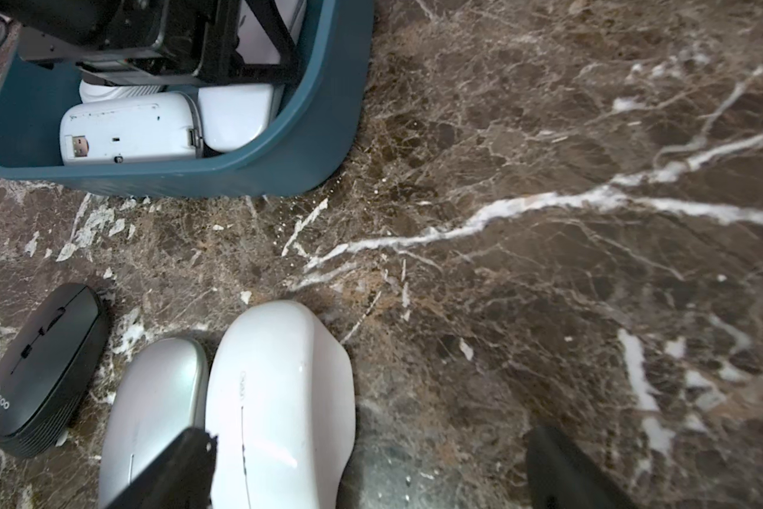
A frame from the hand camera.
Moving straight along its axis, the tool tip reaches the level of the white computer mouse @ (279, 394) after 6 centimetres.
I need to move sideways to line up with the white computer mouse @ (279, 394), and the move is 4 centimetres to the left.
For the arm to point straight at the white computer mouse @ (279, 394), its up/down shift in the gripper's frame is 4 centimetres down.
